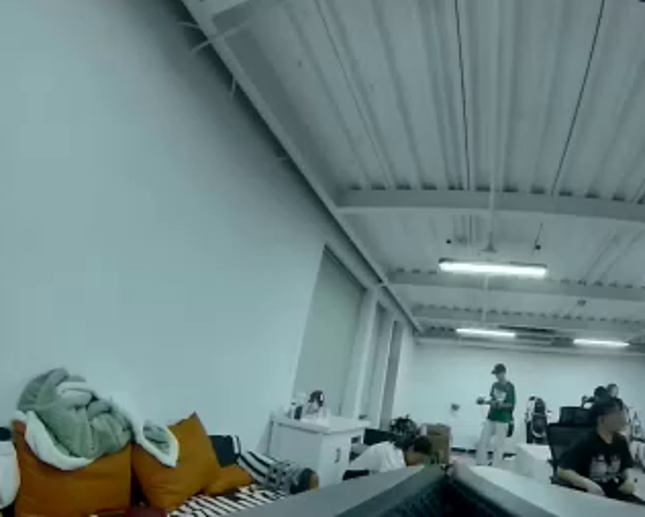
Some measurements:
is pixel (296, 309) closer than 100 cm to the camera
Nope
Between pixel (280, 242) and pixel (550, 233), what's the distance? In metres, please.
I'd say 2.670 m.
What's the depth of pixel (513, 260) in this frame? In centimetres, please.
333.2 cm or so.
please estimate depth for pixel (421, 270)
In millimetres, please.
Estimated at 4440 mm.
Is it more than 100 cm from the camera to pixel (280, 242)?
Yep
